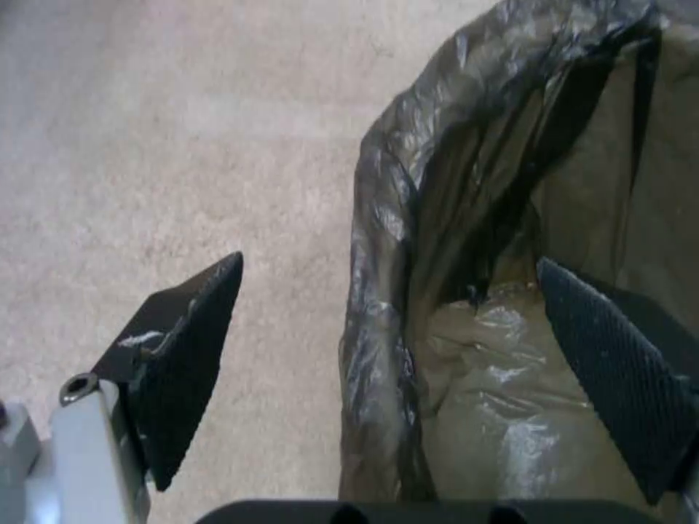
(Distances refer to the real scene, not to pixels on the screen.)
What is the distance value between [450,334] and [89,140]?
18.56 inches

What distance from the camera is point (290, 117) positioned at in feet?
1.545

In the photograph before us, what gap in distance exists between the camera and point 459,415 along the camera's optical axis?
33.2 centimetres

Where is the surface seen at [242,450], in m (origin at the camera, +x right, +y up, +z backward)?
(-0.096, -0.123, -0.315)

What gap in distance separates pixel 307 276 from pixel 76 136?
0.336 meters

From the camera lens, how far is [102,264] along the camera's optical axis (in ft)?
1.257

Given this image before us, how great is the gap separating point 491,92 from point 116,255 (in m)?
0.396

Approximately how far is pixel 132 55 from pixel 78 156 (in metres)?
0.145

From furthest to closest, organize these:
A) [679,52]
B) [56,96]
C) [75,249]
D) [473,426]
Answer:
[56,96] > [75,249] > [473,426] > [679,52]

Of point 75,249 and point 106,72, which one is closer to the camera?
point 75,249

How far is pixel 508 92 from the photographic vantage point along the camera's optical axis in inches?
6.78

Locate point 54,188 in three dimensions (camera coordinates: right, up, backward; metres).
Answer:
(-0.352, 0.068, -0.418)

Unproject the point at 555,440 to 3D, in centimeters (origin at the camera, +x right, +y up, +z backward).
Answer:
(18.4, -11.9, -32.1)

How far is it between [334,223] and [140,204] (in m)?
0.228

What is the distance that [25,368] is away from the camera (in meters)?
0.339

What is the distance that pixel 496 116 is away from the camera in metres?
0.180

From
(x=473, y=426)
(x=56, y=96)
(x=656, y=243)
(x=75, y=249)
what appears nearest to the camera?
(x=656, y=243)

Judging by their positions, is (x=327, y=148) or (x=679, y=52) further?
(x=327, y=148)

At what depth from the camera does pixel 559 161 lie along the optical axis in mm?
235

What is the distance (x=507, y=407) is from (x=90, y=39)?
2.158 ft

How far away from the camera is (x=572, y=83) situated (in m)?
0.187

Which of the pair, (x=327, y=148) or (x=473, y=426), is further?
(x=327, y=148)

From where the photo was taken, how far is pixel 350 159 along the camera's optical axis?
0.450 meters
